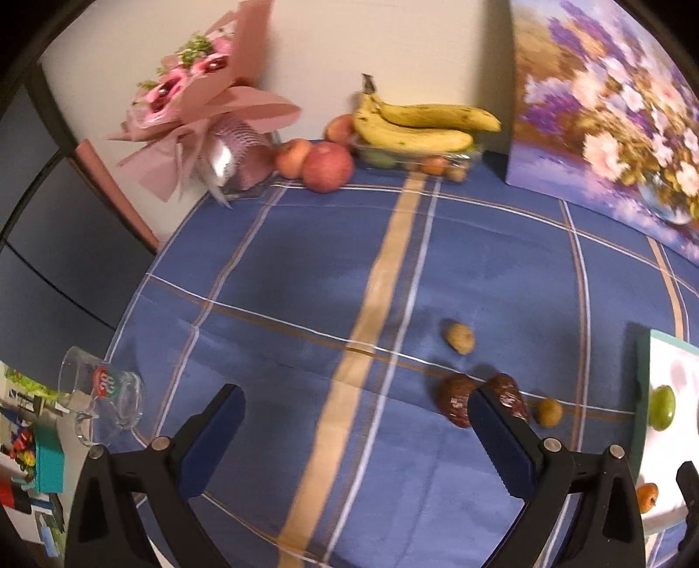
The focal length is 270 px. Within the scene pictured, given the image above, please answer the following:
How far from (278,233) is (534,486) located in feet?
1.20

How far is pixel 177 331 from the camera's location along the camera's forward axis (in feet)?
0.99

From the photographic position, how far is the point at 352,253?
302mm

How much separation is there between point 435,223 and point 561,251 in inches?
6.55

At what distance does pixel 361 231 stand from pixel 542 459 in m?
0.30

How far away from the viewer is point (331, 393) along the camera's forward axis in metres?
0.23

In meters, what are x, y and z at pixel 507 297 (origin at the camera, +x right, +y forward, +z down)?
(0.157, 0.240, -0.010)

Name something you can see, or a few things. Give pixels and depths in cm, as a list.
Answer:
- blue cloth [306, 262]: 30.9 cm

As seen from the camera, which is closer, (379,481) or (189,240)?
(379,481)

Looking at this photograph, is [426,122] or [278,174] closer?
[426,122]

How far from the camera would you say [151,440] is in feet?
0.76

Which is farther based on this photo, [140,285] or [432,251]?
[140,285]

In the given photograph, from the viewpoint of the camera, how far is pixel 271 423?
0.23 m

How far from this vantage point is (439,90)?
0.30m

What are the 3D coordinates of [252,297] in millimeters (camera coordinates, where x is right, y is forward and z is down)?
(-119, 301, -12)

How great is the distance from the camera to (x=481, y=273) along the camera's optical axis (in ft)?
0.85

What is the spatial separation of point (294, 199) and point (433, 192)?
0.20 metres

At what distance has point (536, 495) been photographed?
0.143 ft
